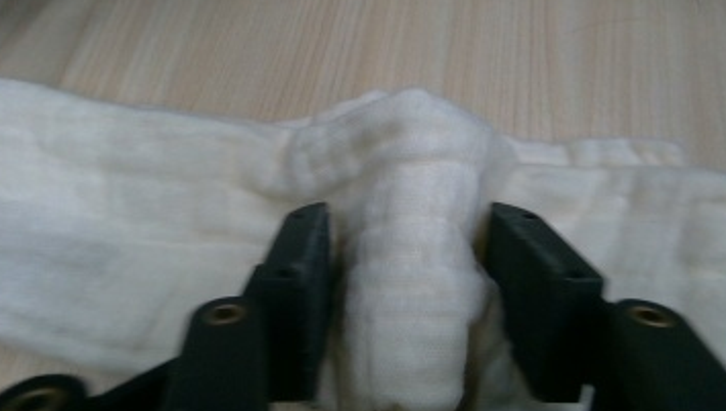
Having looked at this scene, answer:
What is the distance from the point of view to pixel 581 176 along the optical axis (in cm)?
10.5

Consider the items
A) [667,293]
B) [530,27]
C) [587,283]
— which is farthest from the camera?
[530,27]

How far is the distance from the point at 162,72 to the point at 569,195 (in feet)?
0.411

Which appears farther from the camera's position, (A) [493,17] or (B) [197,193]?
(A) [493,17]

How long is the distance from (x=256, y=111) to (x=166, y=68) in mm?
35

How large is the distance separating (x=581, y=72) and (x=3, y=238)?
163mm

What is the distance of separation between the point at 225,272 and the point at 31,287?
1.58 inches

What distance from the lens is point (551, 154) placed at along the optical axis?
0.417ft

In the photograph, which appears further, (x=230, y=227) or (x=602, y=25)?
(x=602, y=25)

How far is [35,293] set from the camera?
0.093 meters

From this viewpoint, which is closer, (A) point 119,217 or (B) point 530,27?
(A) point 119,217

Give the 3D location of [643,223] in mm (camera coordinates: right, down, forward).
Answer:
(63, 4, 99)

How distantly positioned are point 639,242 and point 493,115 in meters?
0.056

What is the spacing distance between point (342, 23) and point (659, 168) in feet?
0.344

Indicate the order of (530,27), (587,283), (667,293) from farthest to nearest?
(530,27)
(667,293)
(587,283)

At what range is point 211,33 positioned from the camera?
0.149m

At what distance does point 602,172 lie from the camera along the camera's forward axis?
0.107 m

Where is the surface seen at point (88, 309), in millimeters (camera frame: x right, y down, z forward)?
(-57, 22, 92)

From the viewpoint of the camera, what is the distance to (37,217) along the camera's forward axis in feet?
0.327

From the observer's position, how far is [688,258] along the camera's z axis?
0.094m

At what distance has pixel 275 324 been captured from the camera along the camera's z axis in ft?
0.229

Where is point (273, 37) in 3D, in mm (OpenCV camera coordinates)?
(-30, -56, 149)

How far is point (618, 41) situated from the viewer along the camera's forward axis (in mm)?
147
